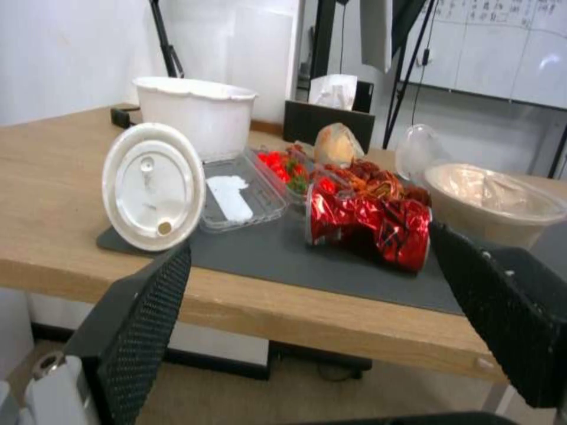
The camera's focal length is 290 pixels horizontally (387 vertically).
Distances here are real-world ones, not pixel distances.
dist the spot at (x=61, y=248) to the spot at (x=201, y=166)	131 millimetres
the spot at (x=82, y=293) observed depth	228 millimetres
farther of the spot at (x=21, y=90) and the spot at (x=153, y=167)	the spot at (x=21, y=90)
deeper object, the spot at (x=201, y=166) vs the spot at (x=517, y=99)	the spot at (x=517, y=99)
